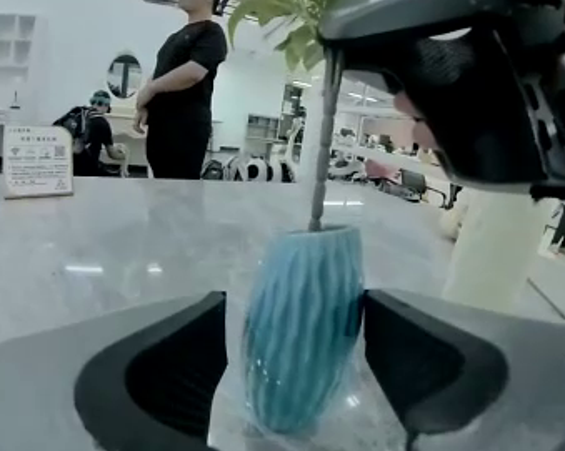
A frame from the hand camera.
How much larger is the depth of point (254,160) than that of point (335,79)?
2.91 m
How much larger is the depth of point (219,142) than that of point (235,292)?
5.31 m
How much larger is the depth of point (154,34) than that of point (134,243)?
2.20 m
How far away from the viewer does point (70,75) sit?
2.20 m
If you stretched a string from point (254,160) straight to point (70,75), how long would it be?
2.56 m
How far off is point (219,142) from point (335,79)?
5.94 m
